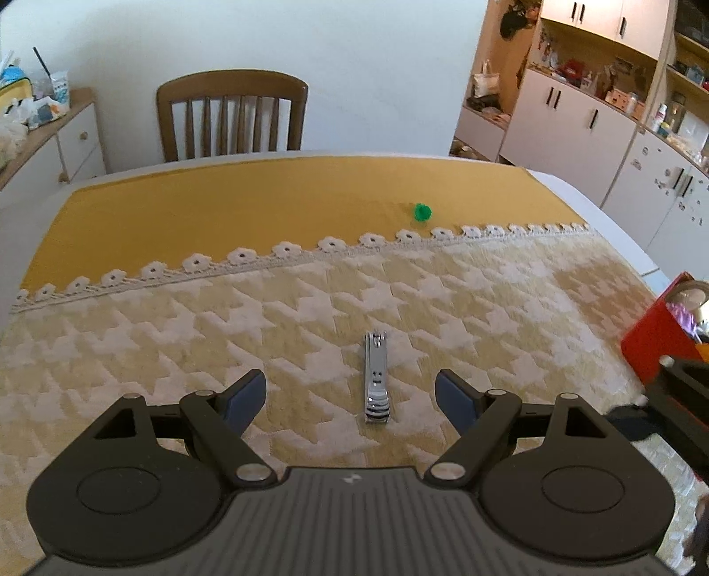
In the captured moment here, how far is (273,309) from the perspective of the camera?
0.681ft

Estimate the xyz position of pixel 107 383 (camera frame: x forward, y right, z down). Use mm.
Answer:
(149, -141, 51)

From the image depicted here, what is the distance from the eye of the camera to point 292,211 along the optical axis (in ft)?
0.937

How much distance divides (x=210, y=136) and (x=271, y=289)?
0.870 m

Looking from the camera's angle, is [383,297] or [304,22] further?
[304,22]

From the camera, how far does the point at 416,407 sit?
17.3 cm

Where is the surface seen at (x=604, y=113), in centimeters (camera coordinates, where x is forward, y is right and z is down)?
(134.9, 155.6, -111.4)

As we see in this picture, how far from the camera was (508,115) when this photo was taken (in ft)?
7.279

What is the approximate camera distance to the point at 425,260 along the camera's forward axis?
0.262m

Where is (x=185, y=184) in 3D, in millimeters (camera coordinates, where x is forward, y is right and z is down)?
(299, -171, -114)

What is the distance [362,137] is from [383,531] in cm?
118.4

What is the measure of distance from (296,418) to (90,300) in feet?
0.565

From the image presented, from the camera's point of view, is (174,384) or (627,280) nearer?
(174,384)

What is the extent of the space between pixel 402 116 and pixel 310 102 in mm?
347

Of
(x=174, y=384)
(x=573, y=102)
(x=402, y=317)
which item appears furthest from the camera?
(x=573, y=102)

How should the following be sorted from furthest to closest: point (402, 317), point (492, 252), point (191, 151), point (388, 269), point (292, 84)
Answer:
point (191, 151), point (292, 84), point (492, 252), point (388, 269), point (402, 317)

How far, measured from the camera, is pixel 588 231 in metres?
0.373

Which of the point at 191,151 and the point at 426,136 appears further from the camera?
the point at 426,136

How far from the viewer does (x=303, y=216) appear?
0.921ft

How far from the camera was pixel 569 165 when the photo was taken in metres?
1.732

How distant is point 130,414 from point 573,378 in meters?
0.260

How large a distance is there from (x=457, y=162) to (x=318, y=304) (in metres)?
0.340

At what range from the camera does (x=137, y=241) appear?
0.233m
